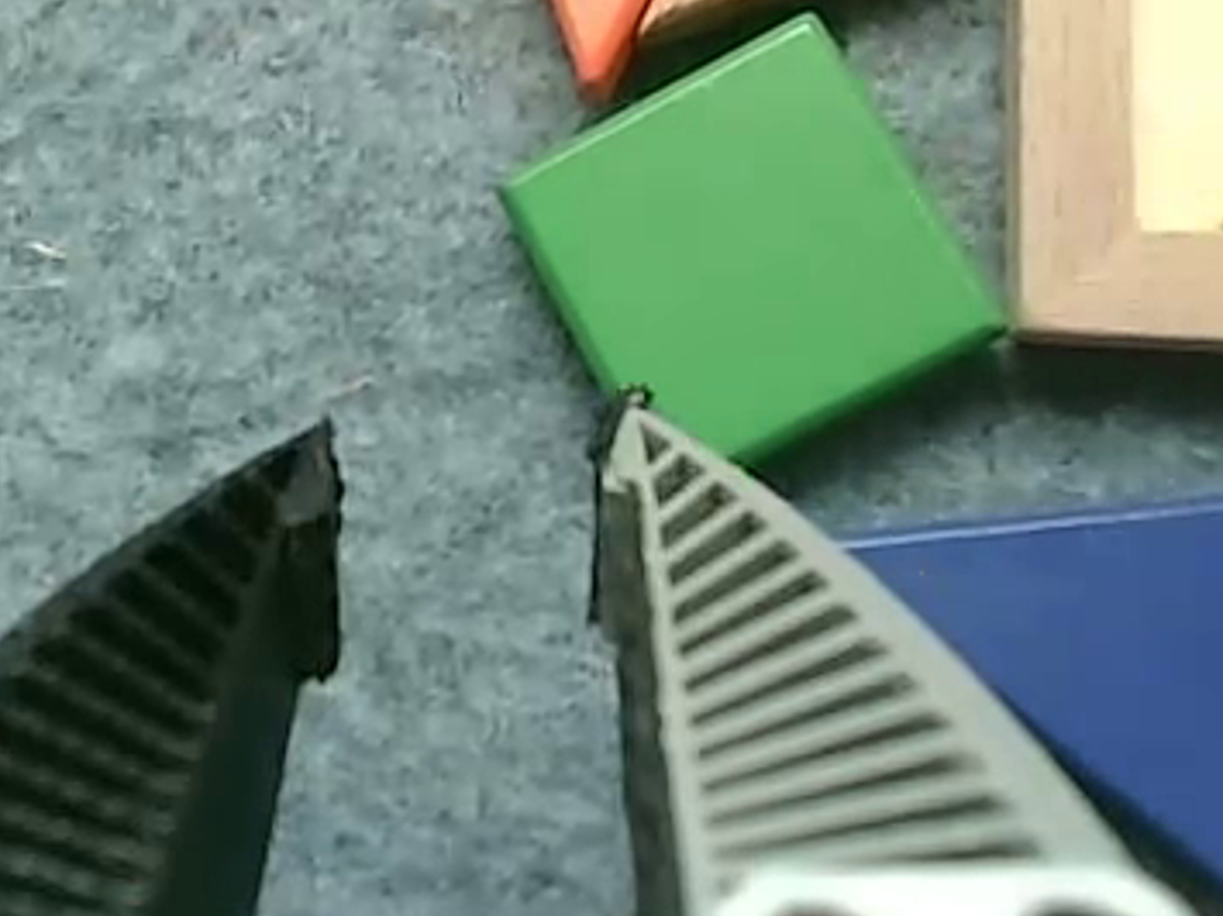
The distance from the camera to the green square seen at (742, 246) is 14.5 centimetres.
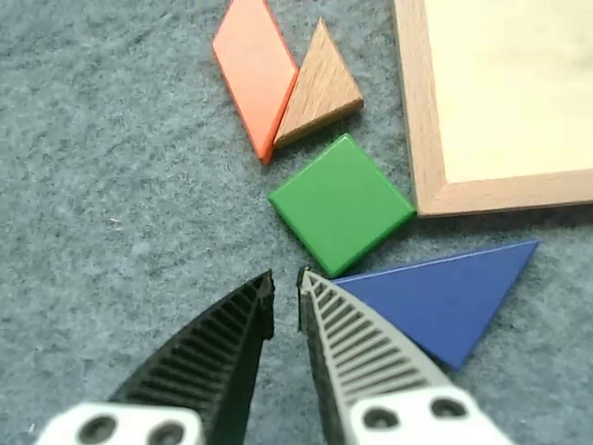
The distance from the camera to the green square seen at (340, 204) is 13.7 centimetres.
